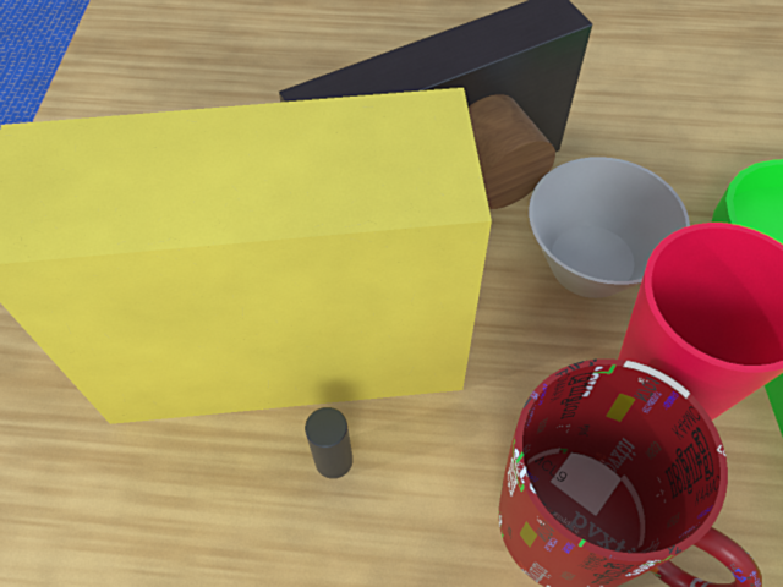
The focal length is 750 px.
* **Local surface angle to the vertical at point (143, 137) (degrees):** 90 degrees
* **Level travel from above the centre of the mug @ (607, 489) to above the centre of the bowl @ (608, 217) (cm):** 15.9 cm
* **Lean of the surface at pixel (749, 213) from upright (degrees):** 90 degrees
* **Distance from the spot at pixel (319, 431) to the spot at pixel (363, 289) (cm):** 8.1 cm
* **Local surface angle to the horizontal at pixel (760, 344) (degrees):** 84 degrees
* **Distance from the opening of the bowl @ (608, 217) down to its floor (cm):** 4.2 cm
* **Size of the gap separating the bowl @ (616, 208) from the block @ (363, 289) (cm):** 4.7 cm
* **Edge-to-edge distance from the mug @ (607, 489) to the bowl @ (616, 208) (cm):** 7.5 cm
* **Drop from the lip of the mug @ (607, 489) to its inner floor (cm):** 9.8 cm
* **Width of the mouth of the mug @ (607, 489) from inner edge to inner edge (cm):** 7.7 cm
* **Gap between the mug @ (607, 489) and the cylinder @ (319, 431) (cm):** 7.6 cm
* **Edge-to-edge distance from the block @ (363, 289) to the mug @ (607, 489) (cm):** 4.7 cm
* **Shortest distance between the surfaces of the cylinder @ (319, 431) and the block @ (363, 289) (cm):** 2.3 cm
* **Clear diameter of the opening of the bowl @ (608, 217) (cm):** 8.6 cm
